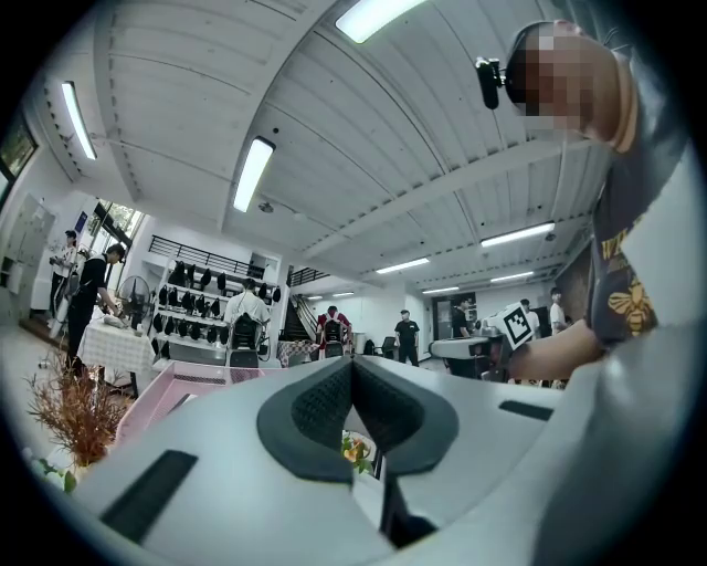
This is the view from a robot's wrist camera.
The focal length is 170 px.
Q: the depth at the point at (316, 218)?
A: 8.7 ft
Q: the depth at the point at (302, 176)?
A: 5.9 ft
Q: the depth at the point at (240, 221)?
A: 8.9 ft
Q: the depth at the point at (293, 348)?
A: 9.4 ft
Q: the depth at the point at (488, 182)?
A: 5.1 ft
